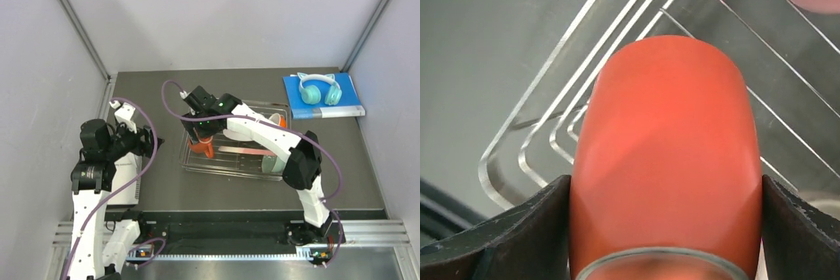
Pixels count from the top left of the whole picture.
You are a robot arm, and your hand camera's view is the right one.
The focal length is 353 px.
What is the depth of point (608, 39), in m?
0.274
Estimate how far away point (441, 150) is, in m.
0.326
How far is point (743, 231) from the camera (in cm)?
11.3
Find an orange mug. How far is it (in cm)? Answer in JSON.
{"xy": [665, 214], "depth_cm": 10.4}
